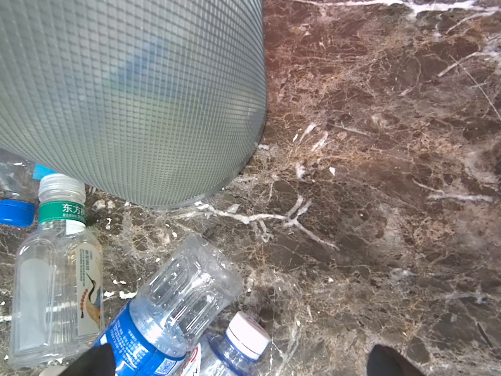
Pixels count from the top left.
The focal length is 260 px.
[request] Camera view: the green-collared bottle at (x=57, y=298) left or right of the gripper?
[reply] Left.
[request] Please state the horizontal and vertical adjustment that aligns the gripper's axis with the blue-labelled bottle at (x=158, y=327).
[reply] 2.2 inches to the left, 2.6 inches down.
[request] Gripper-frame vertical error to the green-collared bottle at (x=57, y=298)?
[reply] 2.8 inches down.
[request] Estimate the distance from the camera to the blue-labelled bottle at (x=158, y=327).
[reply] Roughly 7.4 inches.
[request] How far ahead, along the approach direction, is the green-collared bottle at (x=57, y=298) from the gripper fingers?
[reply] Roughly 4.1 inches.
